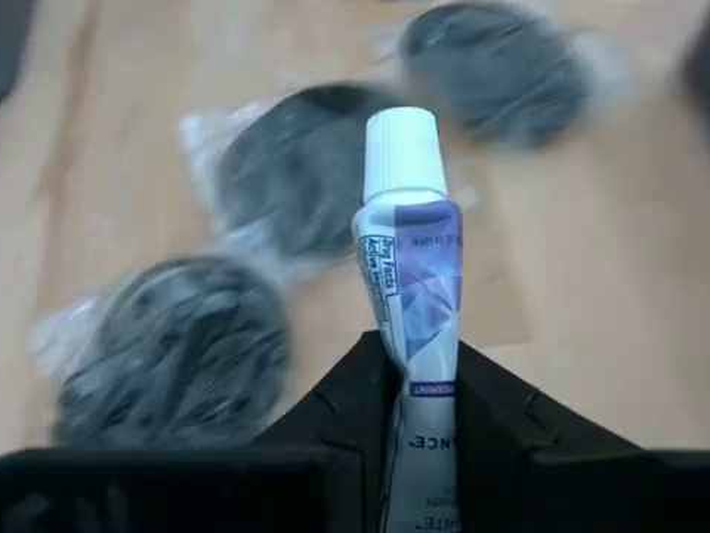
Estimate how far from the lens point x=669, y=45 is. (in millimetres) Tell me briefly.
Its depth is about 243 mm.

between point x=364, y=483 and the small white tube at x=411, y=282 which is further from camera
Tell me briefly.
The small white tube at x=411, y=282 is the farther one.

please estimate depth for the white cap at x=403, y=148
(in millimetres) Tell me briefly.
101 mm.

Please report the distance between the lens and point x=681, y=329. (in millimetres) Tell me briefly.
Roughly 177 mm.

Can you tell how far point x=212, y=367 is from the camera, in millimetres? Tell me briefly.
I'd estimate 161 mm.

What's the camera depth reading for point x=175, y=421, in millimetres? Tell me briefly.
It's roughly 157 mm from the lens.

How far off is point x=76, y=277 from whoever took this picture, in millimetres? Tell me briefly.
Point x=76, y=277 sits about 189 mm away.

What depth would a depth sensor at the camera report for point x=536, y=412, in millimetres? Tell me briefly.
Somewhere near 67 mm.

